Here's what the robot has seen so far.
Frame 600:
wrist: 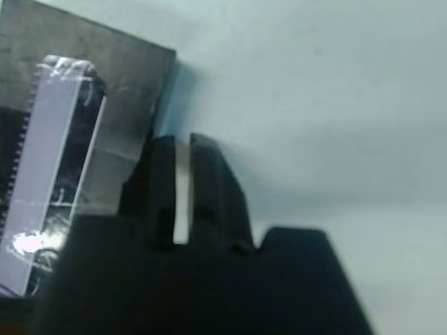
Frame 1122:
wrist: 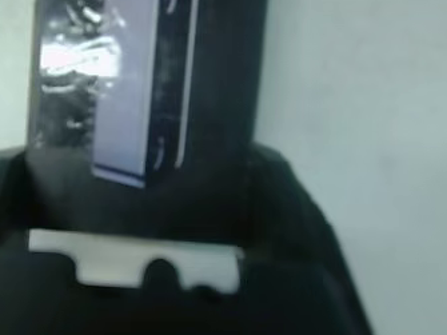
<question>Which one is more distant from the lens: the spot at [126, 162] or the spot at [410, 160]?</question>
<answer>The spot at [410, 160]</answer>
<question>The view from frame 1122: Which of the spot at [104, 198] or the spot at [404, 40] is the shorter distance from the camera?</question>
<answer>The spot at [104, 198]</answer>
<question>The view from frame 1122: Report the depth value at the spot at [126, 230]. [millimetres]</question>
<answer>95 mm</answer>
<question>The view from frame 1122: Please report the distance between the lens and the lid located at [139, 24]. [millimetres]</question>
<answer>94 mm</answer>
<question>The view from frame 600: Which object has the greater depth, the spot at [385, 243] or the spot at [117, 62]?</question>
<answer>The spot at [385, 243]</answer>
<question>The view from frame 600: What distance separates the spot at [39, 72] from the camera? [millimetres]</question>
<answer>84 mm</answer>
